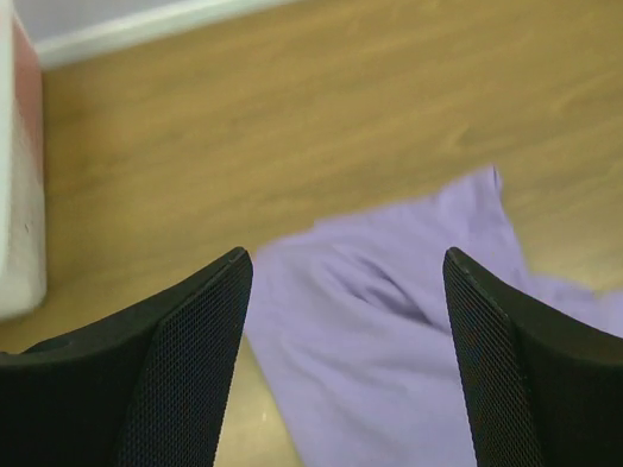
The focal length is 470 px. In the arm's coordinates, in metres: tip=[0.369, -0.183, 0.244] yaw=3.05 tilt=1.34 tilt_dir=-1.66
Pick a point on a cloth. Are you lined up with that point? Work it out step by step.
Cloth: at (350, 330)
Where the gripper would land if it went straight down: (366, 361)
Offset right in the image: about -0.013 m
Offset up in the image: about 0.022 m
Image right, in the arm's axes = (cos(yaw), sin(yaw)) = (cos(3.05), sin(3.05)) = (-0.996, 0.091)
Image up, in the arm's axes = (-sin(yaw), cos(yaw)) = (-0.091, -0.996)
Move = offset right * image right + offset up * image up = -0.013 * (-0.996, 0.091) + 0.022 * (-0.091, -0.996) = (0.011, -0.023) m
New position = tip + move = (0.369, -0.183) + (0.011, -0.023) = (0.380, -0.206) m
Length of the move = sqrt(0.011^2 + (-0.023)^2) = 0.025 m
Lined up (within 0.02 m)? 0.025 >= 0.02, so no
